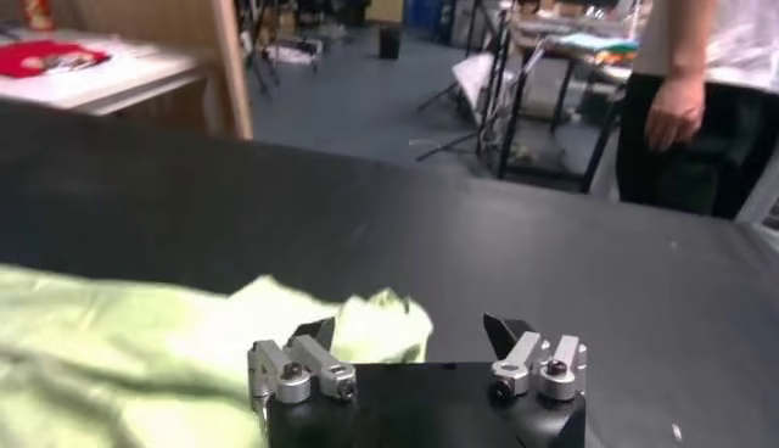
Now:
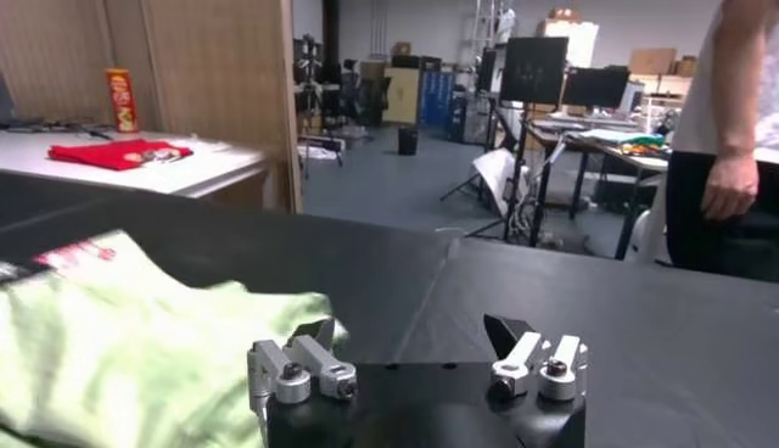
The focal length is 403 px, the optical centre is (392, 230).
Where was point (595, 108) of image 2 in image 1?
[590, 8]
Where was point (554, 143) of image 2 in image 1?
[531, 49]
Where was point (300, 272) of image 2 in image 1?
[182, 201]
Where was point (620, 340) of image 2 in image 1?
[497, 277]
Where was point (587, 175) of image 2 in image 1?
[572, 84]
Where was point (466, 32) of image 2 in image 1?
out of view
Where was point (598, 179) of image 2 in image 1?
[584, 88]
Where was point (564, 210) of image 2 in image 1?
[545, 122]
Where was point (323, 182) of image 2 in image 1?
[294, 89]
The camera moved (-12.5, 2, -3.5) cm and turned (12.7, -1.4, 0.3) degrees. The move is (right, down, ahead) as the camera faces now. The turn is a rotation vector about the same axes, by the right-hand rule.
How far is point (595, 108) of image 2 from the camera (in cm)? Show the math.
Same point in image 1: (590, 8)
Lens distortion: small
With the camera's turn undone = (590, 8) rotated by (-12.7, 1.4, -0.3) degrees = (583, 111)
Parallax in x = 583 - 595 = -12 px
Pixels from centre = 583 - 392 = 191 px
Depth = (focal length × move right - pixels from centre × move ahead) / parallax = (403 × (-12.5) - 191 × (-3.5)) / (-12) = (-5037.5 - (-668.5)) / (-12) = -4369 / (-12) = 364.1 cm
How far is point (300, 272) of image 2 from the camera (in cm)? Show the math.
Same point in image 1: (182, 201)
Lens distortion: small
With the camera's turn undone = (182, 201) rotated by (-12.7, 1.4, -0.3) degrees = (193, 292)
Parallax in x = 193 - 300 = -107 px
Pixels from centre = 193 - 392 = -199 px
Depth = (focal length × move right - pixels from centre × move ahead) / parallax = (403 × (-12.5) - (-199) × (-3.5)) / (-107) = (-5037.5 - 696.5) / (-107) = -5734 / (-107) = 53.6 cm
